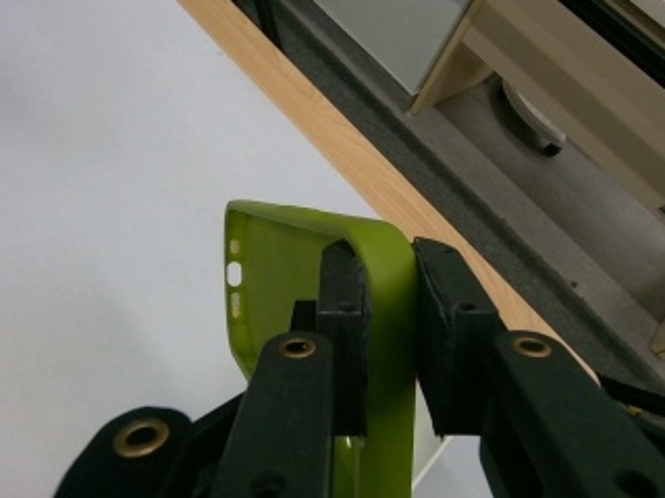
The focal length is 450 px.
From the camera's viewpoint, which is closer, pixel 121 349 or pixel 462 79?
pixel 121 349

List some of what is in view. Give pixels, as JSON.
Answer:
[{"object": "green phone case", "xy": [375, 343]}]

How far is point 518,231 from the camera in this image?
1552 mm

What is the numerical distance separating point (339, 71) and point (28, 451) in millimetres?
1659

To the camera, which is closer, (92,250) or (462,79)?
(92,250)

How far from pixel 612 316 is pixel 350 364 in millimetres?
1689

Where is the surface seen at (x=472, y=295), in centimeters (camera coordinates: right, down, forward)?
(2.4, 0.8, 7.7)

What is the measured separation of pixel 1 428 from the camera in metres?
0.297

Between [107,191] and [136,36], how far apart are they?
0.765 ft

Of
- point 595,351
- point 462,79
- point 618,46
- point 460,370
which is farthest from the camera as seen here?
point 462,79

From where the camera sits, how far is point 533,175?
1754mm

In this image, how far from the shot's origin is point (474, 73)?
1.813m

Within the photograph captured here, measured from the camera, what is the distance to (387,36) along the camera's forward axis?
158.6cm

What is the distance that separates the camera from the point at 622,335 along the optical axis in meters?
1.440

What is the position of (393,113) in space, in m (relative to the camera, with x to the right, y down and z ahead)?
(0.231, -0.511, 1.688)

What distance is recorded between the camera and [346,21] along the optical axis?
5.521 feet

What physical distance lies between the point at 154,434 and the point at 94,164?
1.407 ft

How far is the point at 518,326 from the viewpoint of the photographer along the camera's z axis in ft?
1.640
